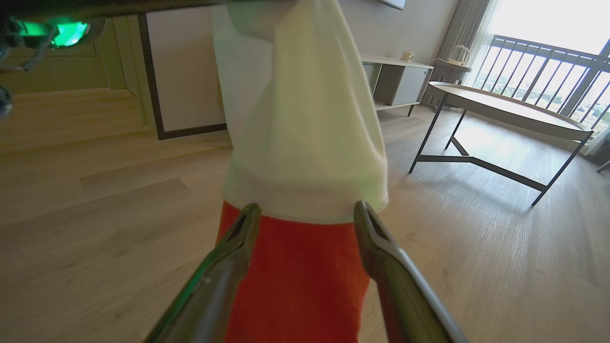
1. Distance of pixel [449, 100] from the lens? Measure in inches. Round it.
Close to 44 inches.
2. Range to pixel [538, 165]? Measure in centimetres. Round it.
It's roughly 183 centimetres from the lens.
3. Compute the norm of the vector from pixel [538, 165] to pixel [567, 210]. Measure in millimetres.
About 717 millimetres.
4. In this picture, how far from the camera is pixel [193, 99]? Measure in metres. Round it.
I'd estimate 1.33 metres.
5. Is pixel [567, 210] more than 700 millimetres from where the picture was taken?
yes
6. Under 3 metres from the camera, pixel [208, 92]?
yes
